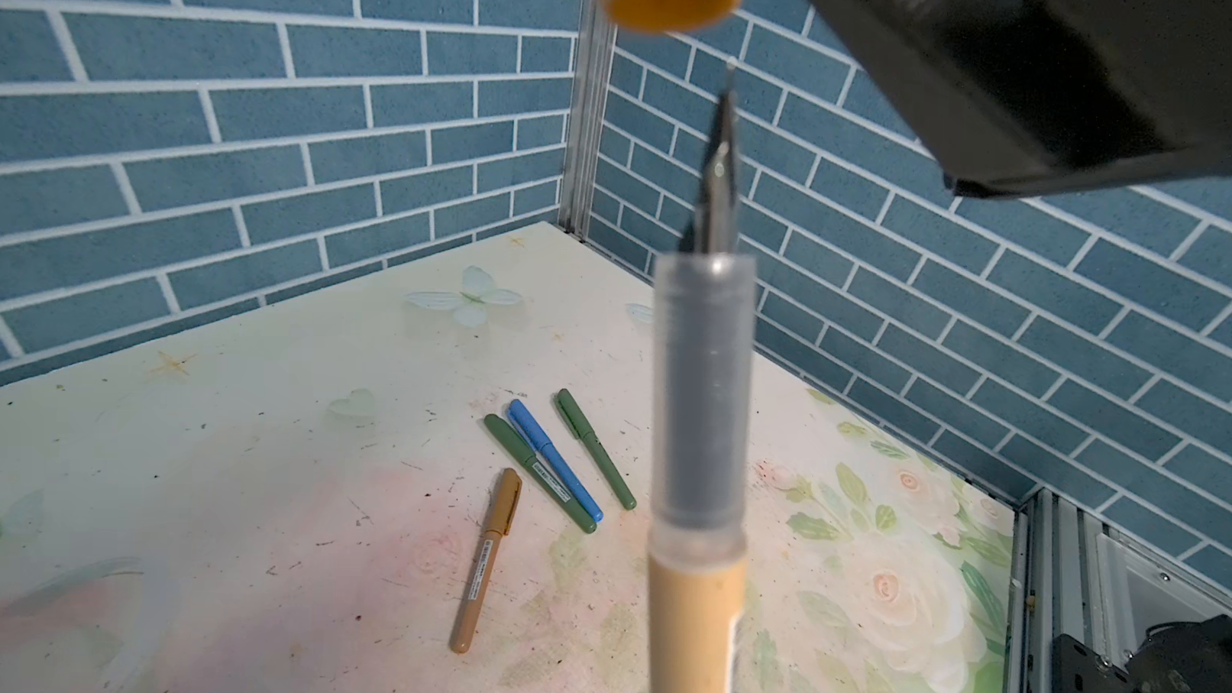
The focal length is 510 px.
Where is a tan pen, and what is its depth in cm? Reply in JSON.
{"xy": [508, 495], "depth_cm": 40.0}
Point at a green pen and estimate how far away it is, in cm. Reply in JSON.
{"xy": [574, 415], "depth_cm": 47.8}
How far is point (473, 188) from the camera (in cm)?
61.5
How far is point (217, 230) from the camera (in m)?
0.422
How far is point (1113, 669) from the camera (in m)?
0.453
